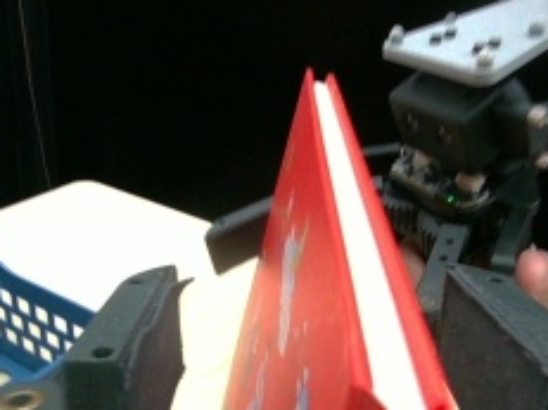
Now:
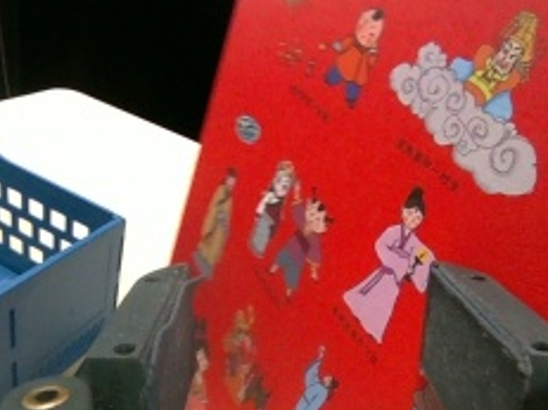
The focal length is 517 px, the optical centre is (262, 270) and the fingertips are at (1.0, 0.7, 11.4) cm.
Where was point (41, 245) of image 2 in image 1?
[49, 345]
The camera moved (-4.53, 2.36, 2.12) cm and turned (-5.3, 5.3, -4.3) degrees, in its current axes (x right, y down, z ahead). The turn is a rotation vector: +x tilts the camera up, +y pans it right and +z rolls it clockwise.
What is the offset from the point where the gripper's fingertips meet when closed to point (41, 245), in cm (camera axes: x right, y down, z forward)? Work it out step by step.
Same point in image 1: (49, 345)
Lens distortion: small
Without the rotation = (49, 345) rotated by (5.3, -5.3, 4.3) degrees = (-11, 280)
Shift in x = -11 - 41 = -52 px
Pixels from centre = -11 - 262 = -273 px
Depth = (focal length * move right - pixels from centre * move ahead) / shift = (517 * (-4.53) - (-273) * 2.12) / (-52) = (-2342.01 - (-578.76)) / (-52) = -1763.25 / (-52) = 33.9 cm
Right of the camera = (x - centre x) * depth / focal length = (41 - 262) * 33.9 / 517 = -14.5 cm
Down from the camera = (y - centre y) * depth / focal length = (245 - 270) * 33.9 / 517 = -1.6 cm
Offset = (right, down, depth) - fingertips = (-14.5, -1.6, 33.9) - (1.0, 0.7, 11.4) = (-15.5, -2.3, 22.5) cm
Between the fingers? no
